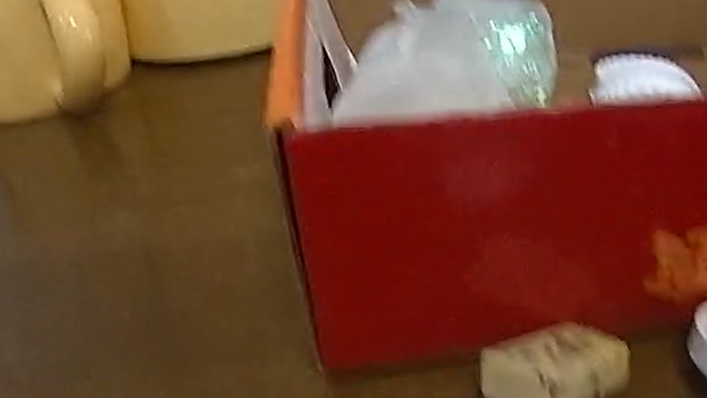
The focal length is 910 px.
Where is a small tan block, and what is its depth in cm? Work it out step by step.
Pixel: (566, 368)
Edges: (482, 397), (628, 351)
Apparent size = sqrt((628 - 482)^2 + (397 - 351)^2) = 153 px
True size ≈ 3.8 cm
Distance = focal length * true size / apparent size = 910 * 3.8 / 153 = 22.6 cm
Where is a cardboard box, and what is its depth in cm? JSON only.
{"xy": [439, 237], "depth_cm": 21.5}
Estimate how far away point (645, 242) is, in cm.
22.2
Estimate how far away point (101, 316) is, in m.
0.276
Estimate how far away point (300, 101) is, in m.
0.222
